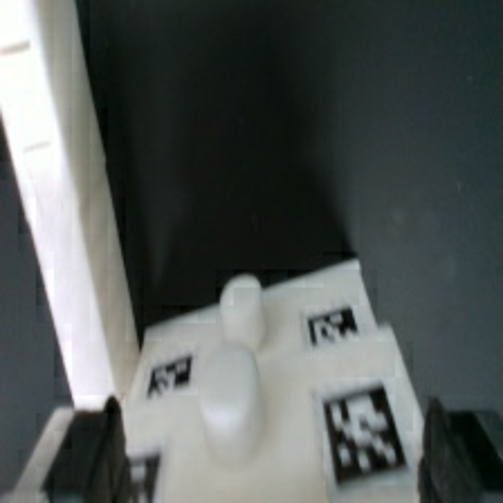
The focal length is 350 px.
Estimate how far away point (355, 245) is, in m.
0.176
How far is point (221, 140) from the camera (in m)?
0.162
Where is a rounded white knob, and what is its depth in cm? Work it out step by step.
Position in the image: (230, 389)
Opposite edges: (200, 403), (261, 403)
Span in pixels = 261 - 200 = 61 px
Real span ≈ 2.0 cm
Distance from the camera = focal length * real span / span in pixels = 350 * 2.0 / 61 = 11.5 cm
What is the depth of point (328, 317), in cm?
16.0
